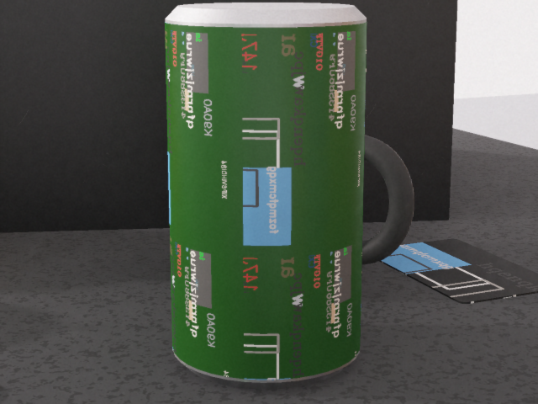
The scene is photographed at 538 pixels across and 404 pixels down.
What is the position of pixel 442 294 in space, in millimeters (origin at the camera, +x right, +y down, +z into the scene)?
(73, 39, 429)

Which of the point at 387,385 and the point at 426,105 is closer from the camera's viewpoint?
the point at 387,385

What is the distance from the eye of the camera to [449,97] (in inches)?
21.16

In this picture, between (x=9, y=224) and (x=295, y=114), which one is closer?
(x=295, y=114)

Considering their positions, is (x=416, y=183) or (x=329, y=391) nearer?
(x=329, y=391)

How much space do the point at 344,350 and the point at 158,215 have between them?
21.6cm

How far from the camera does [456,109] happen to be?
219.28 inches

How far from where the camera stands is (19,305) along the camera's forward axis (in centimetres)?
41.5

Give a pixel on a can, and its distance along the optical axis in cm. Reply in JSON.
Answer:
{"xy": [266, 189], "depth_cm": 31.4}

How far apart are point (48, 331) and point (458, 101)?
5681mm

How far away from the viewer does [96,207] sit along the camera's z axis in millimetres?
530

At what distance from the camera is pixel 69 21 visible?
1.665 feet

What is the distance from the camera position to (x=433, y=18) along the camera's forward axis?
0.527 meters

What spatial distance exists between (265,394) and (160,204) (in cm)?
22.0

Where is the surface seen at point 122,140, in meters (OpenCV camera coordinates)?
(-0.075, -0.032, 0.524)

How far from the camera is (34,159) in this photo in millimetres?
521

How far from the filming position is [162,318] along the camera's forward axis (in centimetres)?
40.0

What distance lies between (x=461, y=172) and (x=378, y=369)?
34.8 centimetres
